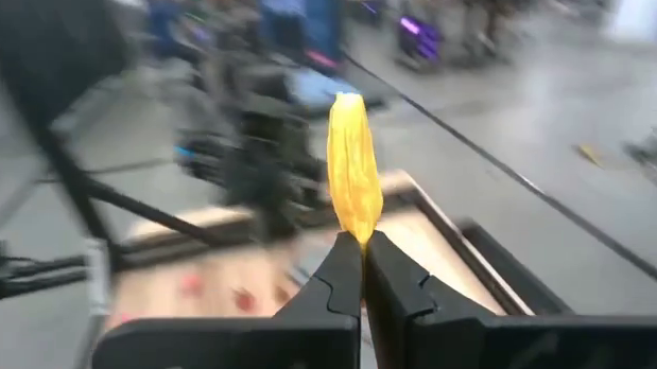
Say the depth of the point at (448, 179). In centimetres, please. 261.5 centimetres or so.
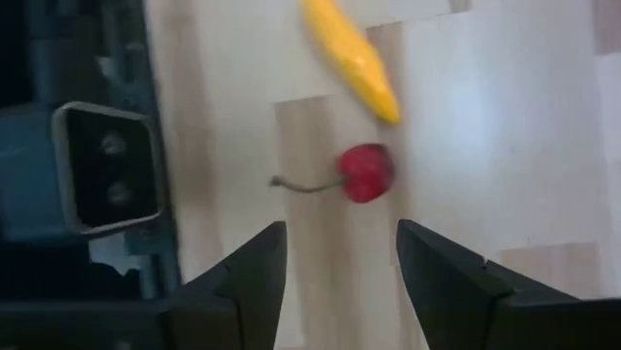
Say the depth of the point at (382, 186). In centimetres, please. 12.8 centimetres or so.
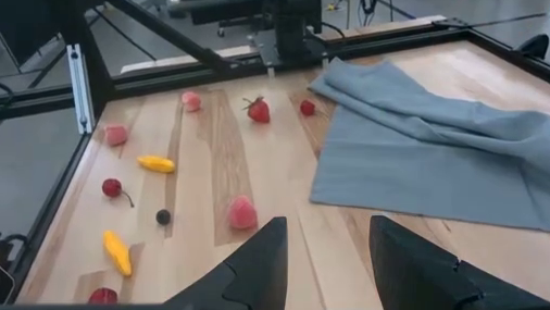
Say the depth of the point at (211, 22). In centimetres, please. 100.9 centimetres or so.
